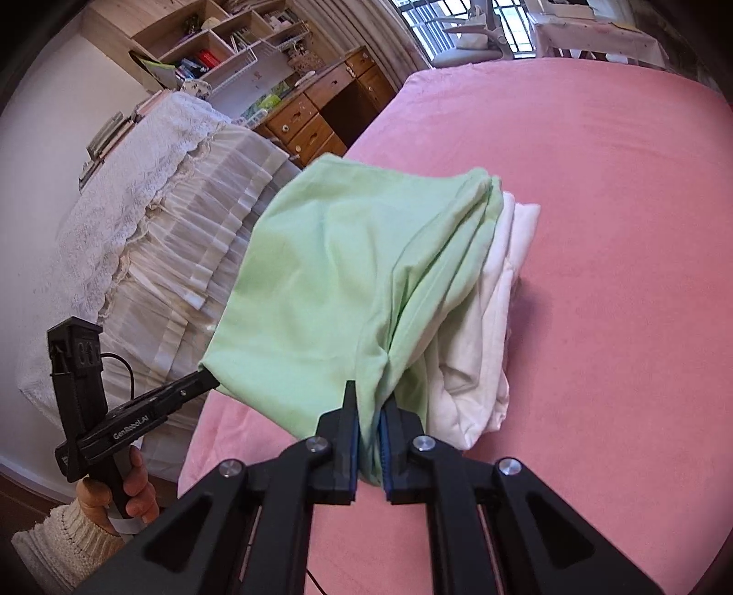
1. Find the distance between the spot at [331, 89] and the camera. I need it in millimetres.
The spot at [331, 89] sits about 1266 mm away.
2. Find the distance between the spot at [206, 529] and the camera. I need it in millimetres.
The spot at [206, 529] sits about 44 mm away.
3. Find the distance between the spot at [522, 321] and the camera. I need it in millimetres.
The spot at [522, 321] sits about 303 mm away.
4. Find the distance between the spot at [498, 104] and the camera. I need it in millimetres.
The spot at [498, 104] sits about 502 mm away.
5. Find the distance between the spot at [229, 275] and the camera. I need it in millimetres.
The spot at [229, 275] sits about 978 mm away.
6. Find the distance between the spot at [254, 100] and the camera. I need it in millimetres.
The spot at [254, 100] sits about 1392 mm away.
